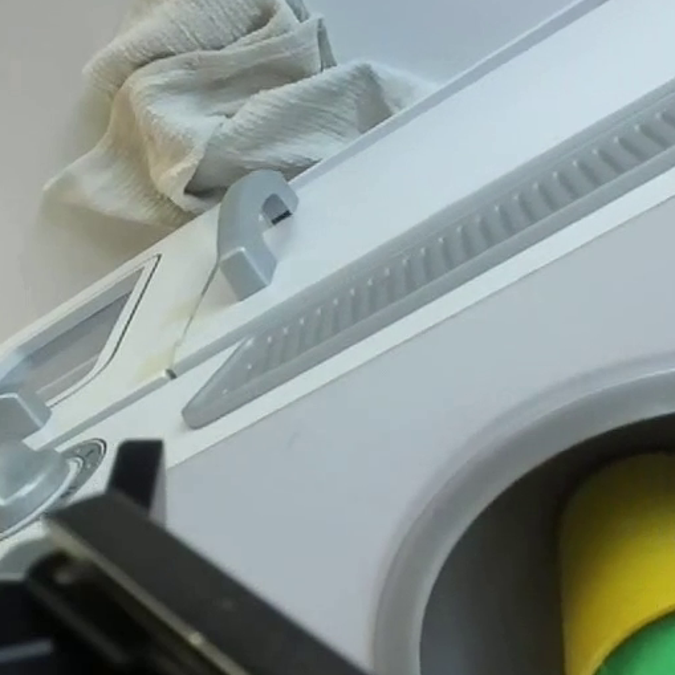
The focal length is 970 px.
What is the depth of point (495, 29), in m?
0.599
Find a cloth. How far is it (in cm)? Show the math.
Location: (232, 93)
Opposite edges: (154, 223), (303, 4)
Size in pixels = √((303 − 154)² + (223 − 4)²) = 265 px
Physical size ≈ 16.9 cm
Distance = focal length × physical size / size in pixels = 970 × 16.9 / 265 = 61.9 cm
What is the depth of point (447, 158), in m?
0.347
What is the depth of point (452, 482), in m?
0.235
